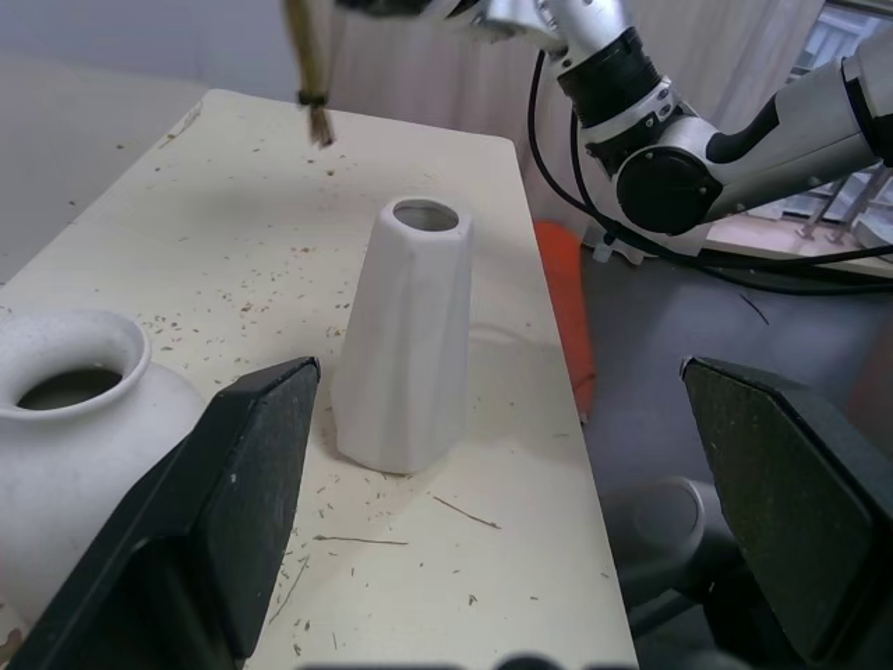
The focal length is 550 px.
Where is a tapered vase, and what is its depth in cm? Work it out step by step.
Position in the image: (403, 342)
Opposite edges: (346, 331), (467, 337)
Span in pixels = sqrt((467 - 346)**2 + (337 - 331)**2) = 121 px
Actual span ~ 5.8 cm
Depth = focal length * actual span / span in pixels = 550 * 5.8 / 121 = 26.4 cm
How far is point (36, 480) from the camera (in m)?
0.15
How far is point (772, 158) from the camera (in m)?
0.32
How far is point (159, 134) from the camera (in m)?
0.56
